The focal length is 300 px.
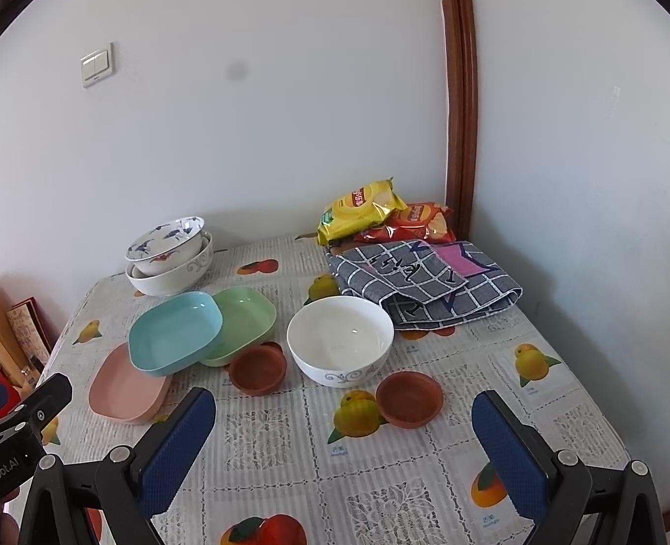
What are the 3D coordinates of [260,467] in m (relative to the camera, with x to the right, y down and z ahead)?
(-0.078, 0.195, 0.254)

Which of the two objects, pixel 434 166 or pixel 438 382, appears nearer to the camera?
pixel 438 382

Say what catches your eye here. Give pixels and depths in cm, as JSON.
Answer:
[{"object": "pink plate", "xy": [128, 387], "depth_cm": 33.6}, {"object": "blue plate", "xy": [174, 333], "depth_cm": 39.0}, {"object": "checked cloth", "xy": [427, 284], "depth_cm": 45.2}, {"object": "white bowl", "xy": [341, 338], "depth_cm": 38.2}, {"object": "green plate", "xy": [248, 324], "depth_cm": 44.3}]

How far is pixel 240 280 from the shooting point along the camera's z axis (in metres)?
0.549

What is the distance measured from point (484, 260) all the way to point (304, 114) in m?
0.466

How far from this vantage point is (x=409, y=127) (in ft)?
2.113

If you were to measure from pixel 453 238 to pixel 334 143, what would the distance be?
330 mm

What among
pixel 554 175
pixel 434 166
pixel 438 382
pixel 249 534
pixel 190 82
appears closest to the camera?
pixel 249 534

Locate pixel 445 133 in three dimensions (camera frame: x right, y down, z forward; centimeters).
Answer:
(27.0, -35.3, 66.4)

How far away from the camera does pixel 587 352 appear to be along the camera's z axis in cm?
38.8

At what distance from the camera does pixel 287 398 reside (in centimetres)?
33.3

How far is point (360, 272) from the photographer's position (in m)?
0.435

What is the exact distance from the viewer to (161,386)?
0.313 metres

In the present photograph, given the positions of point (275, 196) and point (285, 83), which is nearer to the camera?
point (285, 83)

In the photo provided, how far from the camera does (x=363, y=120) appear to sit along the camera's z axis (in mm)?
618

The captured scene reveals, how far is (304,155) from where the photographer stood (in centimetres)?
63.3

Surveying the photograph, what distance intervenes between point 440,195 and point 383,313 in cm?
51.8

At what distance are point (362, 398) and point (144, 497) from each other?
11.79 inches
